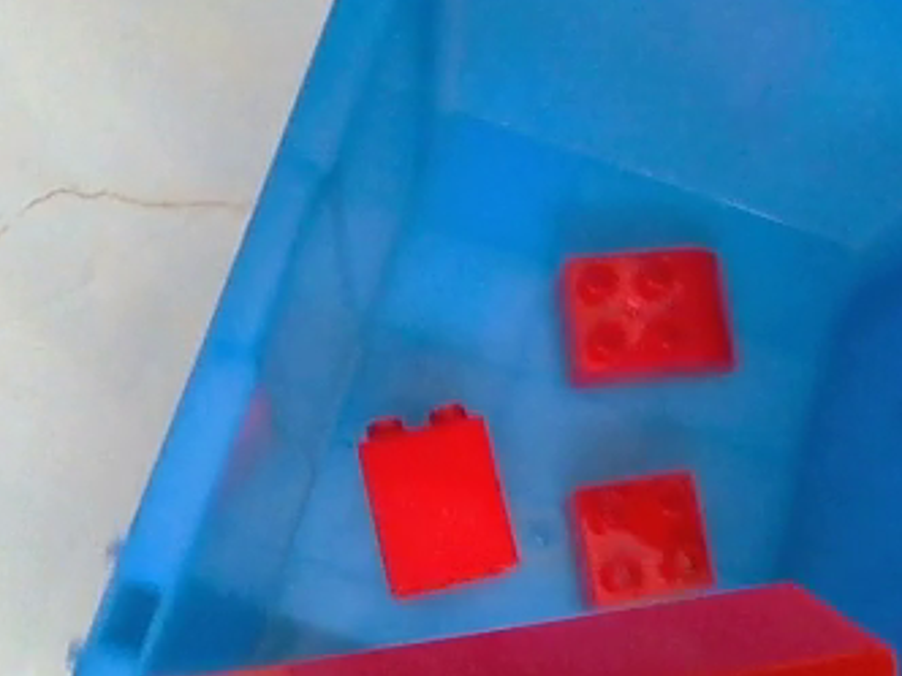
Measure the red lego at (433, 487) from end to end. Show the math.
Real span ≈ 3.8 cm
Opposite edges: (419, 429), (456, 582)
Span in pixels = √((456 - 419)² + (582 - 429)²) = 157 px
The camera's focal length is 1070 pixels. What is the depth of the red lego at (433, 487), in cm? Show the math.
Distance from the camera = focal length · real span / span in pixels = 1070 · 3.8 / 157 = 25.9 cm
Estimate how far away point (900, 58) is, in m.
0.22
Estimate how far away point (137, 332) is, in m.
0.29
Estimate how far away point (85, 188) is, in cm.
29.4
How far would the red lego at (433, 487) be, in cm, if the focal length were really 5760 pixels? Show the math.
Distance from the camera = focal length · real span / span in pixels = 5760 · 3.8 / 157 = 139.4 cm
